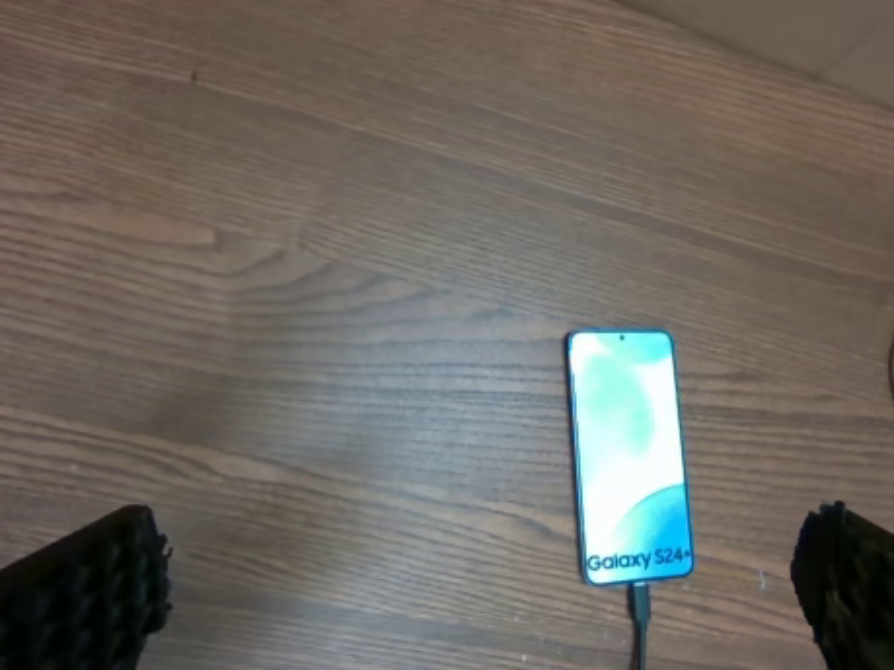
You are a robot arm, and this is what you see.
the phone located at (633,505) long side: 0.16 m
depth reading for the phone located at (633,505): 0.40 m
